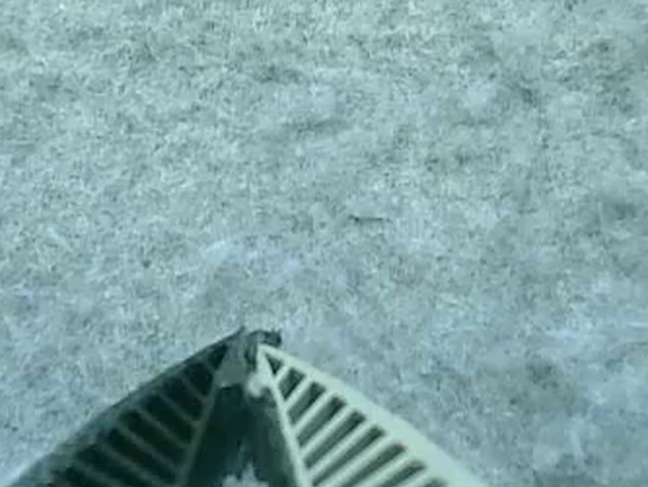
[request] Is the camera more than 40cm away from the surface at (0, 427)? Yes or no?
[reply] no
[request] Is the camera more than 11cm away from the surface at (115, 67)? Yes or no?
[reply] yes
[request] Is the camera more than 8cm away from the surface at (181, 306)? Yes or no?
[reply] yes
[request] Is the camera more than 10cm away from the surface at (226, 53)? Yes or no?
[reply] yes
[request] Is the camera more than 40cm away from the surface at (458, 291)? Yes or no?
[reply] no
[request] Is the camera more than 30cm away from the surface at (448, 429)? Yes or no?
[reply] no
